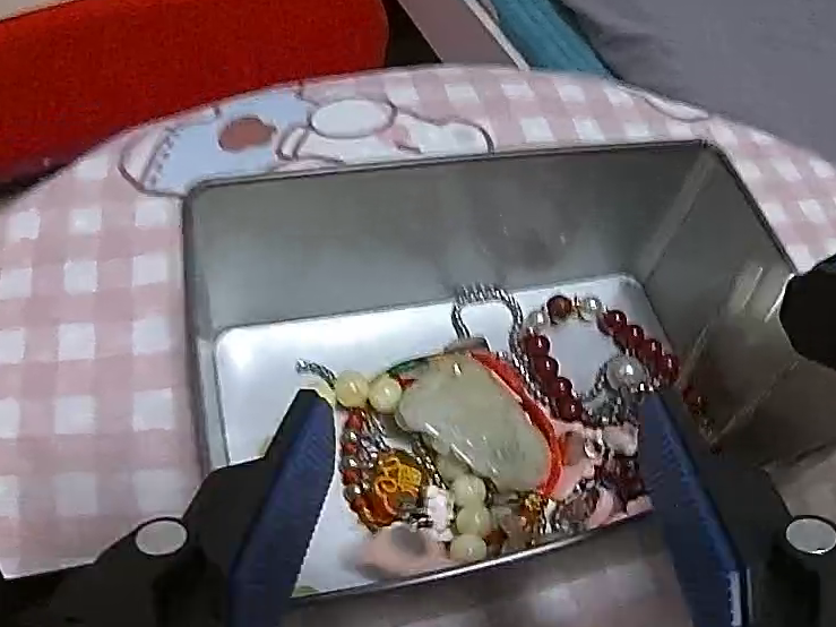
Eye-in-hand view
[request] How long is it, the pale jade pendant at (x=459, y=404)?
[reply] 43 mm.
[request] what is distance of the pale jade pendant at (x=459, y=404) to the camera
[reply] 176 mm.
